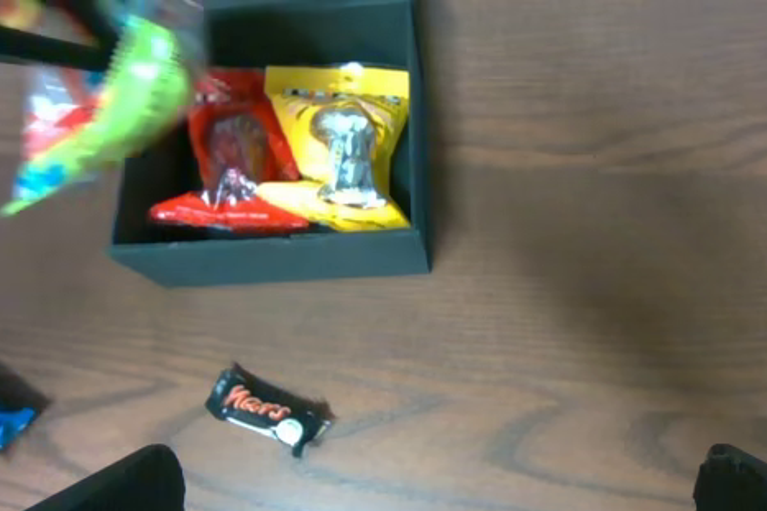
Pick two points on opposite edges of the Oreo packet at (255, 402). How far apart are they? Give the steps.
Actual span ≈ 8.2 cm
Edge pixels: (216, 384), (321, 434)
Span in the image = √((321 - 216)² + (434 - 384)²) = 116 px
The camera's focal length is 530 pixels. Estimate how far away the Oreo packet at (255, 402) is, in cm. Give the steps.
Depth = focal length × actual span / span in the image = 530 × 8.2 / 116 = 37.5 cm
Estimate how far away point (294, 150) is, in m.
0.385
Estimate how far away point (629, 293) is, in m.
0.378
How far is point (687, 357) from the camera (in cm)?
36.2
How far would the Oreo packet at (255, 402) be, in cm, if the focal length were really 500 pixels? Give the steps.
Depth = focal length × actual span / span in the image = 500 × 8.2 / 116 = 35.3 cm
